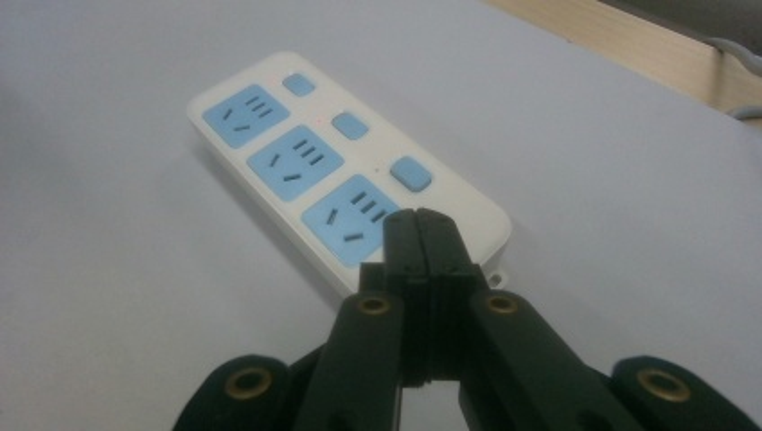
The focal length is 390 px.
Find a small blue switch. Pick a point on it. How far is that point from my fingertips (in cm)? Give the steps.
Where the fingertips would meet: at (411, 238), depth ≈ 11.2 cm
Small blue switch: at (410, 175), depth ≈ 17.3 cm
Forward = object depth − fingertip depth = 17.3 − 11.2 = 6.1 cm
Right of the fingertips ≈ 0.5 cm
Down from the fingertips ≈ -2.4 cm
Straight-line distance = √(forward² + right² + down²) = √(6.1² + 0.5² + (-2.4)²) = 6.6 cm
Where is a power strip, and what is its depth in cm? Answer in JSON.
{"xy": [326, 166], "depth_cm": 17.8}
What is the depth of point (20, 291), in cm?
18.1
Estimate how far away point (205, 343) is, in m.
0.168
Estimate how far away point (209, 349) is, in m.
0.167
